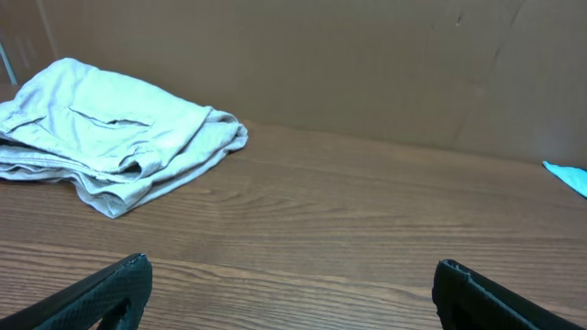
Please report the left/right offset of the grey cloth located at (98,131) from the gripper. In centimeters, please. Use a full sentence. With respect to the gripper tips, the lateral displacement of the grey cloth is 27.1 cm to the left.
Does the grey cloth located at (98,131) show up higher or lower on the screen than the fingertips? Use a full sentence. The grey cloth located at (98,131) is higher in the camera image.
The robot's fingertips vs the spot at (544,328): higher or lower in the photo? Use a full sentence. In the photo, the robot's fingertips appear higher than the spot at (544,328).
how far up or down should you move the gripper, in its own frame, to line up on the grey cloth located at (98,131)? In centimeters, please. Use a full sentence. The gripper's vertical error to the grey cloth located at (98,131), expressed in its own frame, is 6.5 cm down.
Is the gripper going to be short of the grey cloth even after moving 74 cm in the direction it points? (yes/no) no
